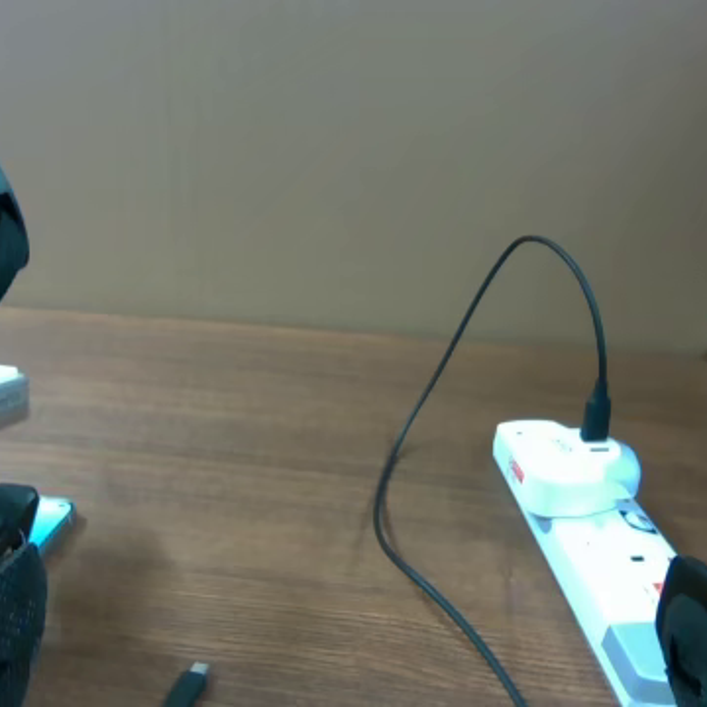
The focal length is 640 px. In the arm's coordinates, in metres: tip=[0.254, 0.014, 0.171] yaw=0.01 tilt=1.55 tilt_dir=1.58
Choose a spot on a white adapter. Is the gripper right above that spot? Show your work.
White adapter: at (570, 478)
Spot straight below the gripper: below the picture
Error right in the picture ≈ 0.127 m
Error up in the picture ≈ 0.219 m
Picture right, in the arm's axes = (cos(yaw), sin(yaw)) = (cos(0.01), sin(0.01)) = (1.000, 0.010)
Picture up, in the arm's axes = (-sin(yaw), cos(yaw)) = (-0.010, 1.000)
Move = error right × picture right + error up × picture up = 0.127 × (1.000, 0.010) + 0.219 × (-0.010, 1.000) = (0.125, 0.220) m
New position = tip + move = (0.254, 0.014) + (0.125, 0.220) = (0.379, 0.234) m
Length of the move = √(0.125² + 0.220²) = 0.253 m
Lined up (within 0.02 m)? 0.253 ≥ 0.02, so no
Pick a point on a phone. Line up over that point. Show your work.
Phone: at (55, 511)
Spot straight below the gripper: below the picture
Error right in the picture ≈ -0.165 m
Error up in the picture ≈ 0.221 m
Picture right, in the arm's axes = (cos(yaw), sin(yaw)) = (cos(0.01), sin(0.01)) = (1.000, 0.010)
Picture up, in the arm's axes = (-sin(yaw), cos(yaw)) = (-0.010, 1.000)
Move = error right × picture right + error up × picture up = -0.165 × (1.000, 0.010) + 0.221 × (-0.010, 1.000) = (-0.167, 0.219) m
New position = tip + move = (0.254, 0.014) + (-0.167, 0.219) = (0.087, 0.233) m
Length of the move = √((-0.167)² + 0.219²) = 0.275 m
Lined up before moving (within 0.02 m)? 0.275 ≥ 0.02, so no
